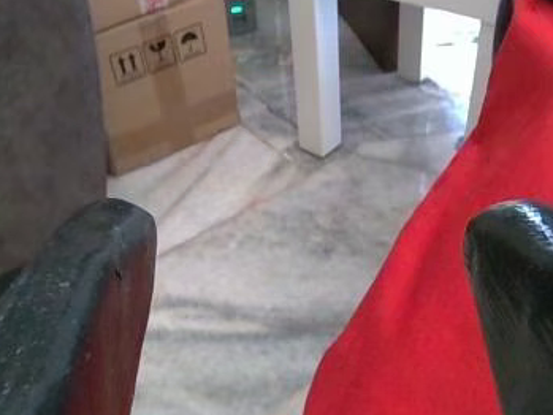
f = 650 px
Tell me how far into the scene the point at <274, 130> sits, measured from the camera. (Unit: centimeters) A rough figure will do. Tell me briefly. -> Measured from the camera, the point at <274, 130> is 104 centimetres away.
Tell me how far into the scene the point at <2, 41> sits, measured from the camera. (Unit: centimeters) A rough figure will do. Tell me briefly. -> Measured from the camera, the point at <2, 41> is 60 centimetres away.
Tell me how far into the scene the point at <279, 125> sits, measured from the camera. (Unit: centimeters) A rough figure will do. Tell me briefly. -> Measured from the camera, the point at <279, 125> is 105 centimetres away.
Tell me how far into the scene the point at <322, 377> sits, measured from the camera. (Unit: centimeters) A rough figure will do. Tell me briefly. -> Measured from the camera, the point at <322, 377> is 37 centimetres away.
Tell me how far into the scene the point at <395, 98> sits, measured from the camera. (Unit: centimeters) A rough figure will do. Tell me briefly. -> Measured from the camera, the point at <395, 98> is 109 centimetres away.
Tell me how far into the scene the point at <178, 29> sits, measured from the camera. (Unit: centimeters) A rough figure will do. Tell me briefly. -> Measured from the camera, the point at <178, 29> is 92 centimetres away.
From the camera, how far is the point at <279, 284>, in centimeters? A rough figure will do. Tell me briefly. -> In camera coordinates, the point at <279, 284> has a depth of 81 centimetres.
